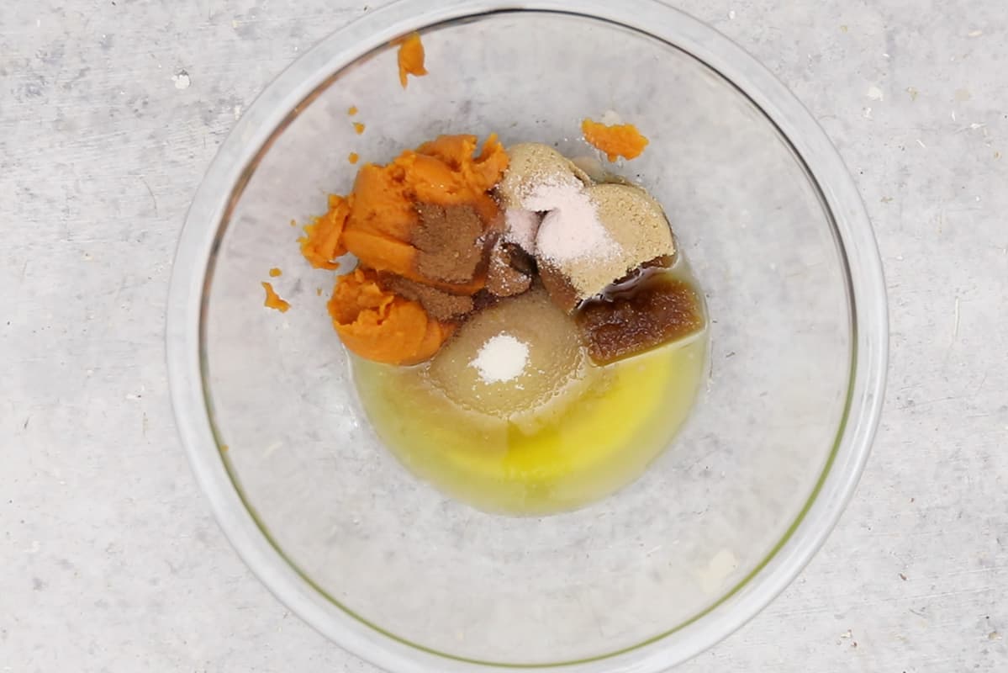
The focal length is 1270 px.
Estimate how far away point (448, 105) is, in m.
0.453
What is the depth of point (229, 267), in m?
0.446
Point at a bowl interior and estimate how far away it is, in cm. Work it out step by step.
Position in the image: (609, 537)
Edges: (303, 572), (776, 128)
Size in pixels = √((776 − 303)² + (572 − 128)²) = 649 px
Physical size ≈ 23.5 cm
Distance = focal length × physical size ÷ size in pixels = 1270 × 23.5 ÷ 649 = 46.0 cm
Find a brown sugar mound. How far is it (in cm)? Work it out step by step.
Position in the image: (639, 316)
Edges: (582, 336), (698, 296)
Size in pixels = √((698 − 582)² + (336 − 296)²) = 123 px
Physical size ≈ 4.6 cm
Distance = focal length × physical size ÷ size in pixels = 1270 × 4.6 ÷ 123 = 47.5 cm
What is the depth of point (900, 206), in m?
0.471
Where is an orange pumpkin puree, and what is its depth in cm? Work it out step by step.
Position in the image: (395, 243)
Edges: (349, 348), (451, 136)
Size in pixels = √((451 − 349)² + (348 − 136)²) = 235 px
Physical size ≈ 8.1 cm
Distance = focal length × physical size ÷ size in pixels = 1270 × 8.1 ÷ 235 = 43.8 cm
